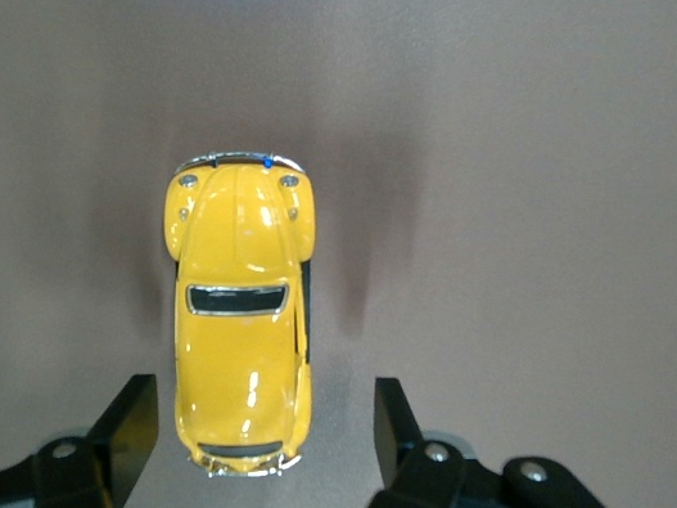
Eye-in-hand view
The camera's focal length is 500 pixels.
The gripper should point straight at the yellow beetle car @ column 238, row 226. How far must it move in each in-plane direction?

Left: 8 millimetres; up: 59 millimetres.

